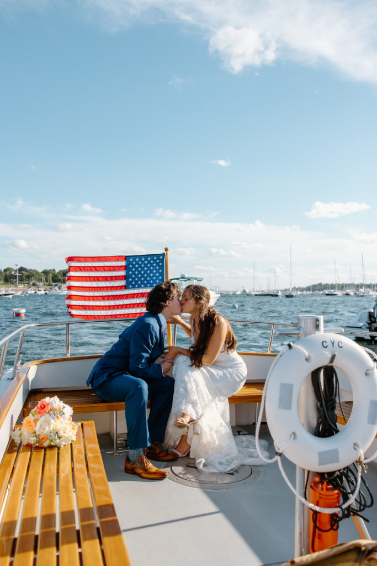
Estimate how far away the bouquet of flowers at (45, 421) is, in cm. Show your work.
Opposite edges: (12, 432), (77, 432)
Physical size ≈ 38.5 cm
Size in the image = 77 - 12 = 65 px
Focal length ≈ 420 px
Depth = focal length · physical size / size in the image = 420 · 38.5 / 65 = 248.8 cm
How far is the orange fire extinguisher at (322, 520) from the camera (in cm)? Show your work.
Opposite edges: (318, 476), (319, 551)
Physical size ≈ 29.8 cm
Size in the image = √((319 - 318)² + (551 - 476)²) = 75 px
Depth = focal length · physical size / size in the image = 420 · 29.8 / 75 = 166.9 cm
